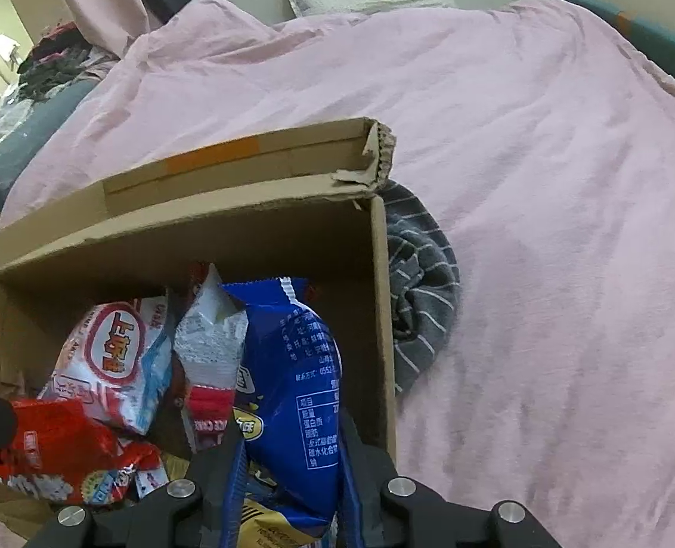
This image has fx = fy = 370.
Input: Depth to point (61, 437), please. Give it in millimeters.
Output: 115 mm from the camera.
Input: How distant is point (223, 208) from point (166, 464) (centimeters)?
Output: Around 14.7 cm.
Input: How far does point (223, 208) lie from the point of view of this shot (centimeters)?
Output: The camera is 16.3 cm from point (223, 208).
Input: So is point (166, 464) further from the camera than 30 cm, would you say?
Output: no
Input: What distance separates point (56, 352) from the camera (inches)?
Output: Its depth is about 9.6 in.
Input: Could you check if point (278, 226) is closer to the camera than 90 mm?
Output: no
